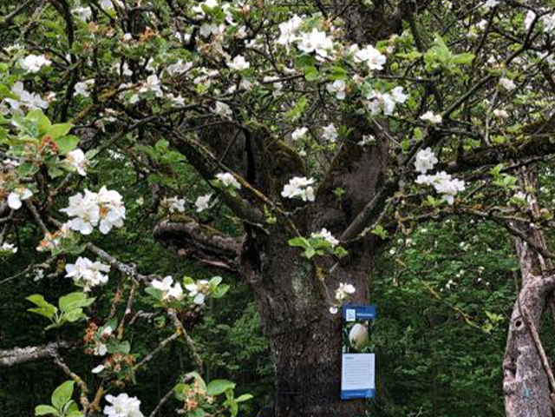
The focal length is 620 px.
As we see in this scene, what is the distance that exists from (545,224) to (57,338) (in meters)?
2.38

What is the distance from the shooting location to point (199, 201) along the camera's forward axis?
3.55 m

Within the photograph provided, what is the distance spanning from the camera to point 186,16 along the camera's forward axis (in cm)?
243

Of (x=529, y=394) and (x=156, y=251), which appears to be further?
(x=156, y=251)

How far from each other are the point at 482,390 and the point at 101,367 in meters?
9.73

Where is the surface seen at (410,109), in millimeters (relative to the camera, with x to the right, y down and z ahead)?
(868, -642, 4039)

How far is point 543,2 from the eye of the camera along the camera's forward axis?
5.00 m

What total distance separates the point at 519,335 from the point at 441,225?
3.31 m

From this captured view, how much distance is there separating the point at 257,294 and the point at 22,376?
274 inches

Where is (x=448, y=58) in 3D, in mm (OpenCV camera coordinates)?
(597, -522, 2160)

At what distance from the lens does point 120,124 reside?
2523 mm

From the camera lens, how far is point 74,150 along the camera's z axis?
137 centimetres

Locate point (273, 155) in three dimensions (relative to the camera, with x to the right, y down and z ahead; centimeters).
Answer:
(-3, -35, 416)

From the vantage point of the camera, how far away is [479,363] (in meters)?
10.4

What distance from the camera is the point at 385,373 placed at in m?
11.7

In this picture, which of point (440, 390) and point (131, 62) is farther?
point (440, 390)

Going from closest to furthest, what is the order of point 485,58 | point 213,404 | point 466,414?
1. point 213,404
2. point 485,58
3. point 466,414

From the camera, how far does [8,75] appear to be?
5.41ft

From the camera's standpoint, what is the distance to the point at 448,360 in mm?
9812

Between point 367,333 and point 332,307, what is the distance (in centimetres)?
65

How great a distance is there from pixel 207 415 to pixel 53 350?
432 mm

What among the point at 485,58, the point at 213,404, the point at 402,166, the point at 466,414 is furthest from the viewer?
the point at 466,414

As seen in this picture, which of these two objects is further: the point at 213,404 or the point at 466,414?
the point at 466,414
